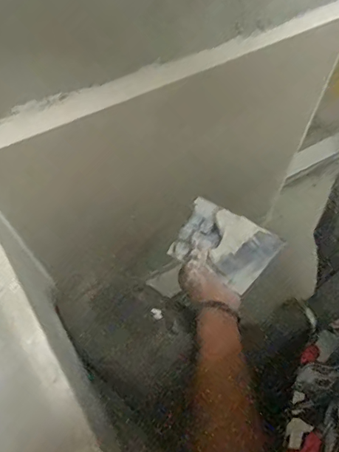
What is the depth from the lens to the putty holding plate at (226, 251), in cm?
63.0
